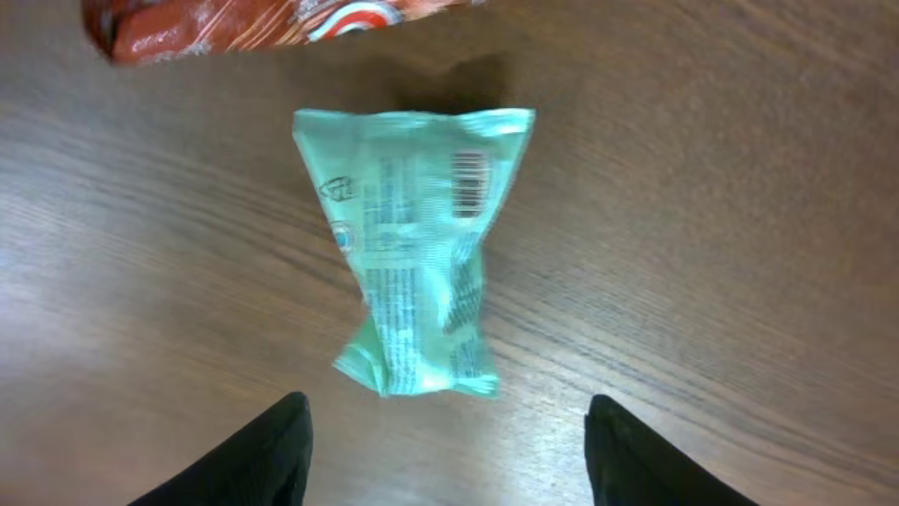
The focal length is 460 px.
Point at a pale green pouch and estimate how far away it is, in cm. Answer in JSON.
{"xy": [410, 169], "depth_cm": 15.3}
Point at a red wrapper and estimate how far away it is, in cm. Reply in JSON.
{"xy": [145, 30], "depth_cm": 15.4}
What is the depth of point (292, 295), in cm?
21.9
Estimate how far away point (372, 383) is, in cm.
17.8
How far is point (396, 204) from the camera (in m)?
0.155
